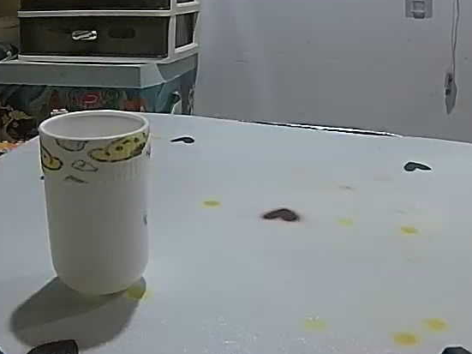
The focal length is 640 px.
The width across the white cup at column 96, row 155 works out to 5.7 centimetres.
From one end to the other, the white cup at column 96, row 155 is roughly 10.8 centimetres.
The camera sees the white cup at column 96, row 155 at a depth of 33.2 centimetres.
